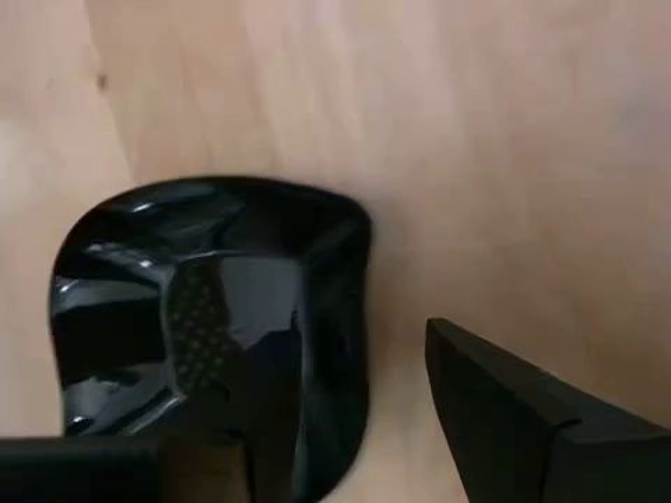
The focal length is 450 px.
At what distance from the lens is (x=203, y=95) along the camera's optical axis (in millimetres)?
117

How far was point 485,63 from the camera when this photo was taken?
0.318ft

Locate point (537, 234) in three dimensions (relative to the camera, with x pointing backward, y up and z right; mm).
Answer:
(-99, 4, 43)

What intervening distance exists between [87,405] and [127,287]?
0.133ft

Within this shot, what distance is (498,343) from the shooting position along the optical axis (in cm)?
10.5

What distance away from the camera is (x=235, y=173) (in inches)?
4.61

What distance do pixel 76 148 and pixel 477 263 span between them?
0.392 feet

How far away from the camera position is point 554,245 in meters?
0.10

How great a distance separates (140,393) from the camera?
0.12 m

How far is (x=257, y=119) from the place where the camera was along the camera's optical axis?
0.374 ft

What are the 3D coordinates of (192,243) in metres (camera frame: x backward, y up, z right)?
(-0.113, 0.002, -0.036)

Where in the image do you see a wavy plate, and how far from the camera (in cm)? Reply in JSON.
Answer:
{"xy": [215, 322], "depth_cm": 11.4}

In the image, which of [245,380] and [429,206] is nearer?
[245,380]

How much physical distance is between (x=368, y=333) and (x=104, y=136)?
3.72 inches

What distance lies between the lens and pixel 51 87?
133 mm

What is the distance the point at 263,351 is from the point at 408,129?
58 millimetres

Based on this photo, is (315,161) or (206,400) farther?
(315,161)
